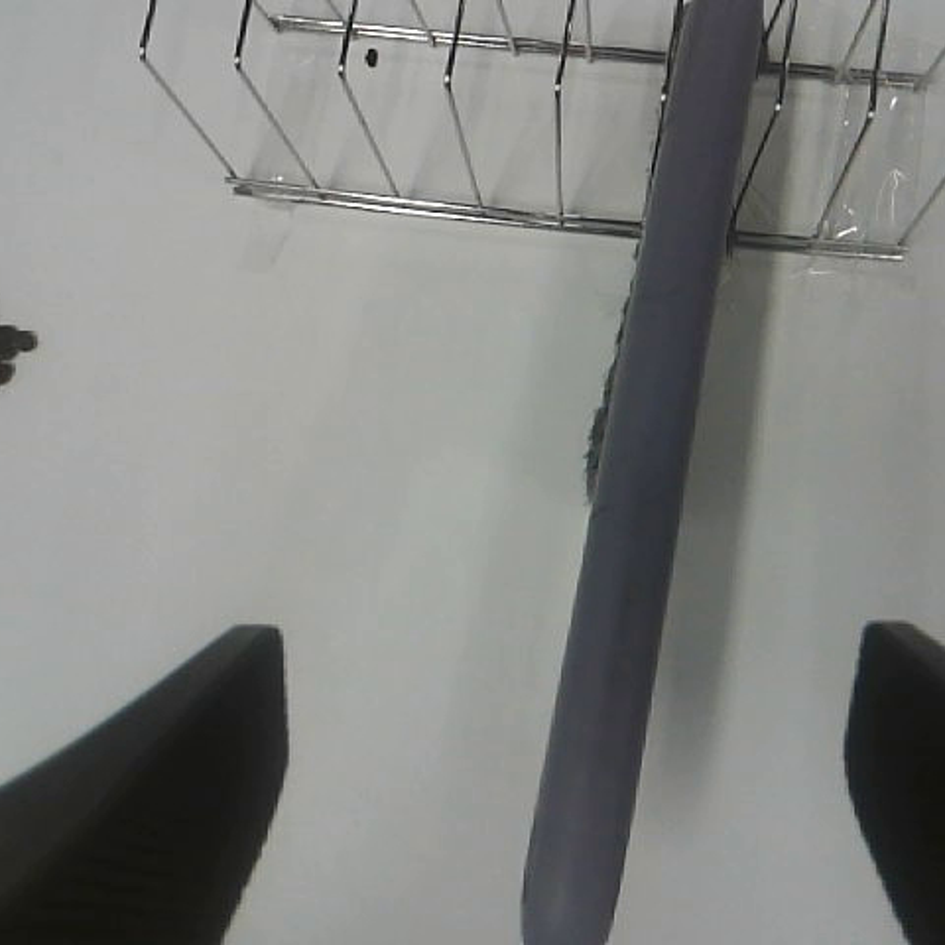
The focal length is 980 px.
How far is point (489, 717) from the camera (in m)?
0.407
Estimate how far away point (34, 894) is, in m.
0.065
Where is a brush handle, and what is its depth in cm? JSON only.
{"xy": [577, 847], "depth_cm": 27.6}
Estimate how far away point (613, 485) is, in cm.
30.3
